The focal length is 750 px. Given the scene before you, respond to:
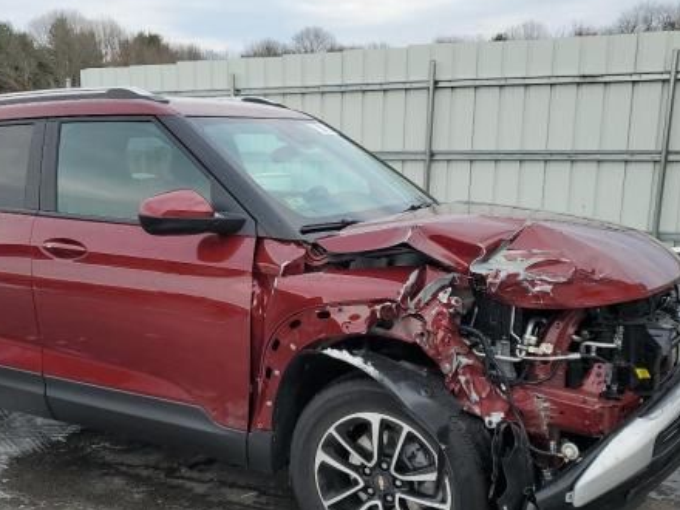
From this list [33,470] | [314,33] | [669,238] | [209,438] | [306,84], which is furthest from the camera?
[314,33]

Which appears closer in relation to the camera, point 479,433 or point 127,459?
point 479,433

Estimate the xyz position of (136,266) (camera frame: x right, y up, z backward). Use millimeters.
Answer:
(-850, -48, -3083)

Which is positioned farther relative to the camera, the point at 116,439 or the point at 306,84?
the point at 306,84

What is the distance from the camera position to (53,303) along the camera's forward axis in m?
3.29

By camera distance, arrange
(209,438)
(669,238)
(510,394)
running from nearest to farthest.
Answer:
(510,394), (209,438), (669,238)

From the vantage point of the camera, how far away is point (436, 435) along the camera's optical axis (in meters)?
2.52

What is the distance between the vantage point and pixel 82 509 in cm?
332

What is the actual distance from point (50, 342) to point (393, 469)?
1707mm

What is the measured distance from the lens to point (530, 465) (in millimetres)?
2447

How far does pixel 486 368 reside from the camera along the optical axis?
8.47 ft

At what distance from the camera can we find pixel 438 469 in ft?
8.63

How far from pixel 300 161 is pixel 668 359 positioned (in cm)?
178

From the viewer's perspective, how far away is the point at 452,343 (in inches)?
101

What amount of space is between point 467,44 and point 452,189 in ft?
7.09

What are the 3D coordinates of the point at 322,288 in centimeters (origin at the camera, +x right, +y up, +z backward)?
(-7, -12, -275)

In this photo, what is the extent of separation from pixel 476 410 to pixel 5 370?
7.60 ft

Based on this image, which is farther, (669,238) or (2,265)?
(669,238)

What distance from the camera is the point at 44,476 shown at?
367cm

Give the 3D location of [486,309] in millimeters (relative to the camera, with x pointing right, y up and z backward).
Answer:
(514, -196, -2701)

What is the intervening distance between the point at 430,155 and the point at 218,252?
9407 millimetres

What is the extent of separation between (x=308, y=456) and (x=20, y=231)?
1.72 metres

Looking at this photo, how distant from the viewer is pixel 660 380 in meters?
2.67
